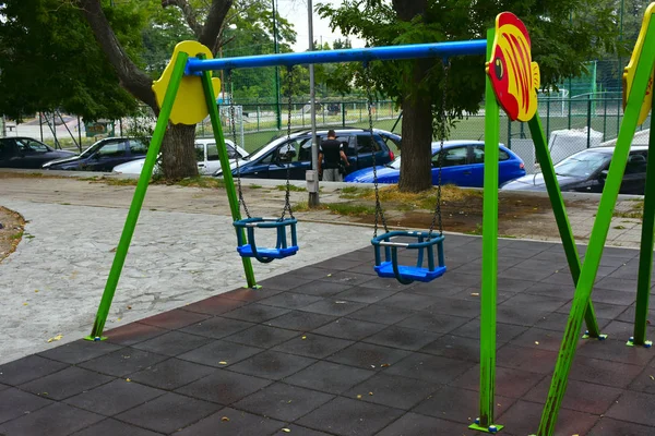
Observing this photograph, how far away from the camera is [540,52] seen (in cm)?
1143

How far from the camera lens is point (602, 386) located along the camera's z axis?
476cm

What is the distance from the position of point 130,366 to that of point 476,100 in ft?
29.8

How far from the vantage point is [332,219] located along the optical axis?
11.7m

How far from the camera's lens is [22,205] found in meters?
14.3

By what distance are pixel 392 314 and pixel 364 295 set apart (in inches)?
26.7

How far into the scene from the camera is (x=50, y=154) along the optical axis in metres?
23.5

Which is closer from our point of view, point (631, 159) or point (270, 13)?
point (631, 159)

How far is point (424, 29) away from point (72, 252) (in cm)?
612

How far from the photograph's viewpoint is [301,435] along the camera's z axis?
418 cm

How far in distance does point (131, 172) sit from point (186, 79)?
1410cm

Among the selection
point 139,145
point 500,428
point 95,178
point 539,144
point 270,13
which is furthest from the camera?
point 270,13

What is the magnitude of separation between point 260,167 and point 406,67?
21.6ft

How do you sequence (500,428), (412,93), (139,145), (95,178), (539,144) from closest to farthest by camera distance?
(500,428)
(539,144)
(412,93)
(95,178)
(139,145)

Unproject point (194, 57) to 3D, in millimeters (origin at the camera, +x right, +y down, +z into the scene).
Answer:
(-1166, -1415, 6551)

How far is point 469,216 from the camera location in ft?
38.0

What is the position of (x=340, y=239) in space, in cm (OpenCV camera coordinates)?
(17, 29, 1001)

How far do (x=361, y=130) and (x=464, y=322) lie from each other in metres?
11.7

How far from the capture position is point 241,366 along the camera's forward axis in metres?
5.31

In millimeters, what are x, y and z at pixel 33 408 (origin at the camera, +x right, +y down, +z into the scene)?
(-1846, 1195, 4676)

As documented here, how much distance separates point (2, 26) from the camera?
19812 mm

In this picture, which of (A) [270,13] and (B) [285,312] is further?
(A) [270,13]

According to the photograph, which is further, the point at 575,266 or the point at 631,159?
the point at 631,159
